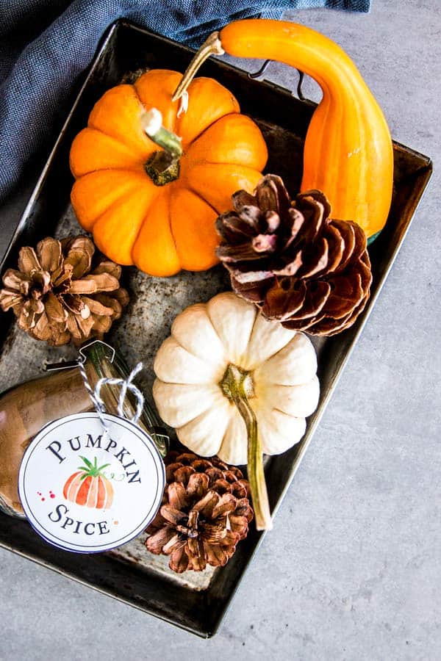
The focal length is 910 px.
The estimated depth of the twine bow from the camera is 416 mm.
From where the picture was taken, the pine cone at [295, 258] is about 402 mm away.
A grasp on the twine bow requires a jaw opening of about 31 mm.
